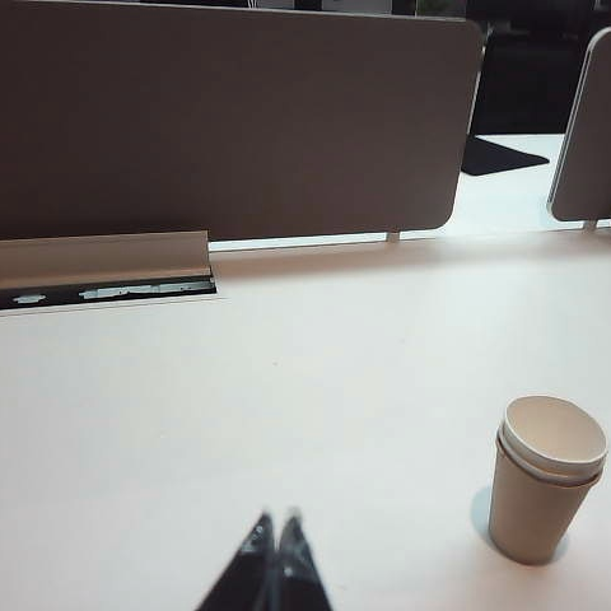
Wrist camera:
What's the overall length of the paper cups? 13.1 centimeters
